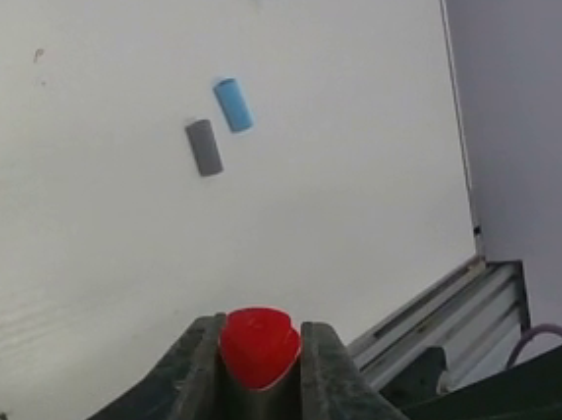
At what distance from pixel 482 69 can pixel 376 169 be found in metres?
0.24

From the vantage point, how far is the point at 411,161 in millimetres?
650

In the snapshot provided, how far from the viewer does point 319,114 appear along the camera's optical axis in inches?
21.11

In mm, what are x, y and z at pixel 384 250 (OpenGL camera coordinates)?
(81, -32, -602)

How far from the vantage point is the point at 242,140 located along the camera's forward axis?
0.47m

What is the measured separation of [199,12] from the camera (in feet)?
1.45

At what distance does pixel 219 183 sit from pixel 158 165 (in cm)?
5.0

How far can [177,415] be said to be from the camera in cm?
9.4

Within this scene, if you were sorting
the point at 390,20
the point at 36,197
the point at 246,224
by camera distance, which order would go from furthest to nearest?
the point at 390,20, the point at 246,224, the point at 36,197

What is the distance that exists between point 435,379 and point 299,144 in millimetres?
253

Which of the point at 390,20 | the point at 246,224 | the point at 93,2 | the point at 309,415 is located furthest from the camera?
the point at 390,20

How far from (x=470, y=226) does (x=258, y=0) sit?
13.95 inches

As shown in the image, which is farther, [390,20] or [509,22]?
[509,22]

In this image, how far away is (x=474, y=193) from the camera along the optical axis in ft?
2.62

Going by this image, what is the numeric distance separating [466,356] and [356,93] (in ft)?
0.93

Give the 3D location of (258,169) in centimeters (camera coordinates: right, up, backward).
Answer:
(-1.4, 2.4, -47.7)

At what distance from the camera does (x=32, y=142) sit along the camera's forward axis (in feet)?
1.13

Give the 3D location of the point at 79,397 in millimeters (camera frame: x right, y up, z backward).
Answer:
(-93, -87, -354)

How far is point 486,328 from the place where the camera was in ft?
2.46

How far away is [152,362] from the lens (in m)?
0.39

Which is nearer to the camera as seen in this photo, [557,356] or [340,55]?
[557,356]

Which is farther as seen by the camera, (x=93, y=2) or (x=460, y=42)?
(x=460, y=42)

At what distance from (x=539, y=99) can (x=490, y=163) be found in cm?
8.2
